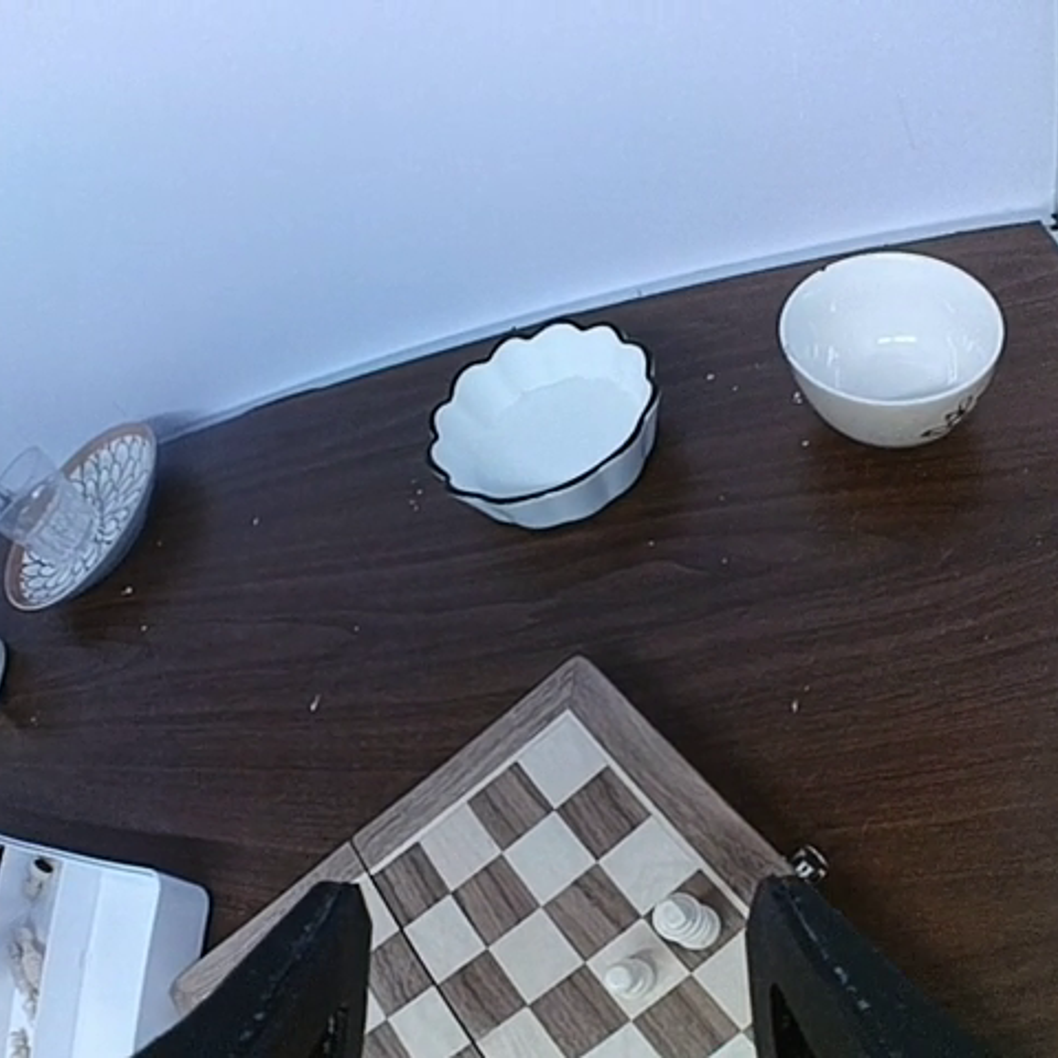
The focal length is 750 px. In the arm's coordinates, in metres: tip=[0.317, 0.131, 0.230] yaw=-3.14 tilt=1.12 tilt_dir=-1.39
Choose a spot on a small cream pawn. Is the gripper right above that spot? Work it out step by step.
Small cream pawn: pixel (691, 924)
Spot straight below the gripper: (747, 979)
Error right in the image ~ -0.018 m
Error up in the image ~ 0.023 m
Image right, in the arm's axes = (cos(yaw), sin(yaw)) = (cos(-3.14), sin(-3.14)) = (-1.000, -0.002)
Image up, in the arm's axes = (-sin(yaw), cos(yaw)) = (0.002, -1.000)
Move = error right * image right + error up * image up = -0.018 * (-1.000, -0.002) + 0.023 * (0.002, -1.000) = (0.018, -0.023) m
Goal = tip + move = (0.317, 0.131) + (0.018, -0.023) = (0.335, 0.108) m
Length of the move = sqrt(0.018**2 + (-0.023)**2) = 0.029 m
Lined up (within 0.02 m)? 0.029 >= 0.02, so no
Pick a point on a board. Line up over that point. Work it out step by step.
Board: pixel (519, 871)
Spot straight below the gripper: (747, 979)
Error right in the image ~ -0.091 m
Error up in the image ~ 0.053 m
Image right, in the arm's axes = (cos(yaw), sin(yaw)) = (cos(-3.14), sin(-3.14)) = (-1.000, -0.002)
Image up, in the arm's axes = (-sin(yaw), cos(yaw)) = (0.002, -1.000)
Move = error right * image right + error up * image up = -0.091 * (-1.000, -0.002) + 0.053 * (0.002, -1.000) = (0.091, -0.053) m
Goal = tip + move = (0.317, 0.131) + (0.091, -0.053) = (0.408, 0.078) m
Length of the move = sqrt(0.091**2 + (-0.053)**2) = 0.105 m
Lined up already (within 0.02 m)? 0.105 >= 0.02, so no
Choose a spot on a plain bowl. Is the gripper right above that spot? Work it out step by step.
Plain bowl: pixel (891, 336)
Spot straight below the gripper: (747, 979)
Error right in the image ~ 0.134 m
Error up in the image ~ 0.303 m
Image right, in the arm's axes = (cos(yaw), sin(yaw)) = (cos(-3.14), sin(-3.14)) = (-1.000, -0.002)
Image up, in the arm's axes = (-sin(yaw), cos(yaw)) = (0.002, -1.000)
Move = error right * image right + error up * image up = 0.134 * (-1.000, -0.002) + 0.303 * (0.002, -1.000) = (-0.133, -0.303) m
Goal = tip + move = (0.317, 0.131) + (-0.133, -0.303) = (0.184, -0.172) m
Length of the move = sqrt((-0.133)**2 + (-0.303)**2) = 0.331 m
Lined up (within 0.02 m)? 0.331 >= 0.02, so no
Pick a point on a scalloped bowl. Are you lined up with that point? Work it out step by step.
Scalloped bowl: pixel (543, 430)
Spot straight below the gripper: (747, 979)
Error right in the image ~ -0.081 m
Error up in the image ~ 0.320 m
Image right, in the arm's axes = (cos(yaw), sin(yaw)) = (cos(-3.14), sin(-3.14)) = (-1.000, -0.002)
Image up, in the arm's axes = (-sin(yaw), cos(yaw)) = (0.002, -1.000)
Move = error right * image right + error up * image up = -0.081 * (-1.000, -0.002) + 0.320 * (0.002, -1.000) = (0.082, -0.320) m
Goal = tip + move = (0.317, 0.131) + (0.082, -0.320) = (0.399, -0.189) m
Length of the move = sqrt(0.082**2 + (-0.320)**2) = 0.330 m
Lined up (within 0.02 m)? 0.330 >= 0.02, so no
